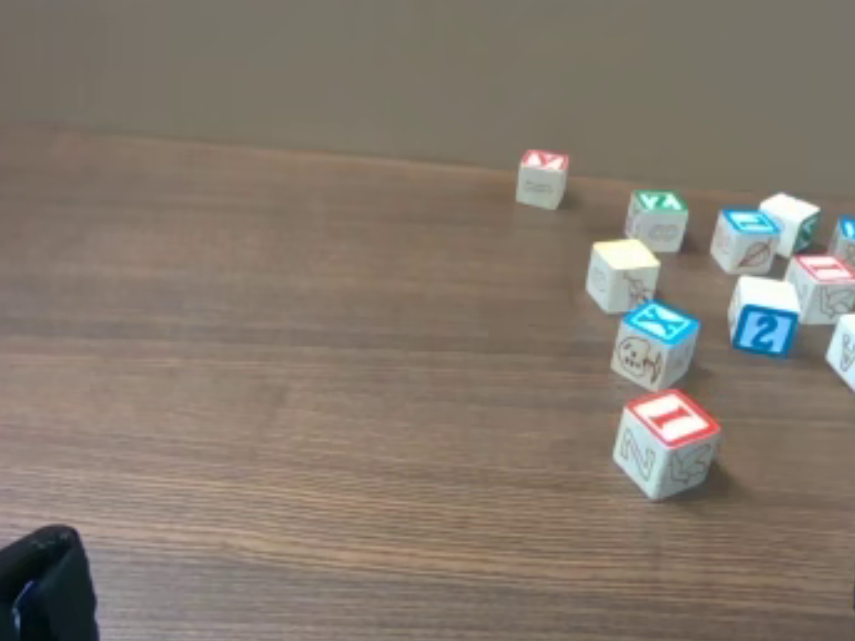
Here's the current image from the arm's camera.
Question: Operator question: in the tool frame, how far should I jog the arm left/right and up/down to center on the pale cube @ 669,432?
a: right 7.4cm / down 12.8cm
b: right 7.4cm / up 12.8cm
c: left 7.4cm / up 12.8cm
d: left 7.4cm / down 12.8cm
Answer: a

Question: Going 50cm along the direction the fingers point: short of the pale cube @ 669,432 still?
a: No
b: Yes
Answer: a

